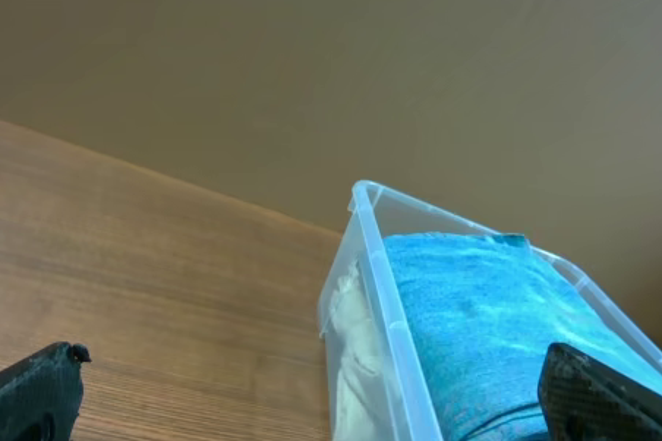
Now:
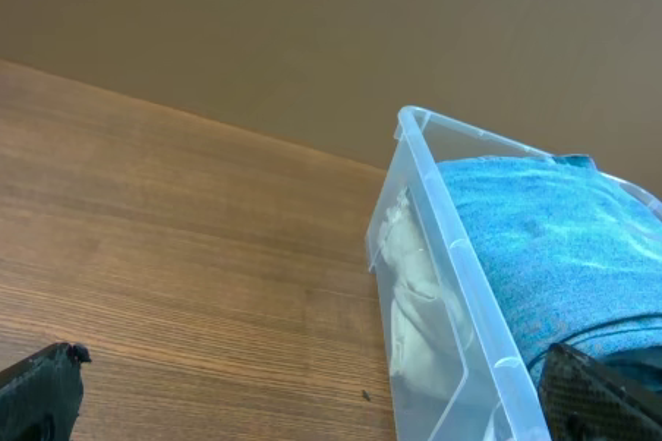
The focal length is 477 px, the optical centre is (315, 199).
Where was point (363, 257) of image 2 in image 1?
[315, 323]
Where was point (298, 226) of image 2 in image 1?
[253, 290]
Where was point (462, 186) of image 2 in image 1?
[407, 263]
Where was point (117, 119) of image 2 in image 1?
[81, 175]
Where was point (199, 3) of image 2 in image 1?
[171, 70]
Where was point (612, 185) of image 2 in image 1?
[545, 265]
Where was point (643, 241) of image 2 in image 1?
[567, 322]
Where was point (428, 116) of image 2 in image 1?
[380, 190]
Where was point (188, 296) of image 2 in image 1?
[138, 362]
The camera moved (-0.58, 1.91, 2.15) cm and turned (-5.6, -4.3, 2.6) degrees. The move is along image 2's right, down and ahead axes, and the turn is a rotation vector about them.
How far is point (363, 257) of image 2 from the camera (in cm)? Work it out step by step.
Same point in image 1: (315, 323)
Lens distortion: small
Corrected for the turn = (315, 323) rotated by (5.6, 4.3, -2.6) degrees = (355, 274)
Shift in y = 274 - 257 = 17 px
Pixels from centre = 274 - 199 = 75 px
Depth = (focal length · move down - pixels from centre · move ahead) / shift = (477 · 1.91 - 75 · 2.15) / 17 = (911.07 - 161.25) / 17 = 749.82 / 17 = 44.1 cm
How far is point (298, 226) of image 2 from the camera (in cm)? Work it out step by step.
Same point in image 1: (253, 290)
Lens distortion: small
Corrected for the turn = (253, 290) rotated by (5.6, 4.3, -2.6) degrees = (293, 244)
Shift in y = 244 - 226 = 18 px
Pixels from centre = 244 - 199 = 45 px
Depth = (focal length · move down - pixels from centre · move ahead) / shift = (477 · 1.91 - 45 · 2.15) / 18 = (911.07 - 96.75) / 18 = 814.32 / 18 = 45.2 cm
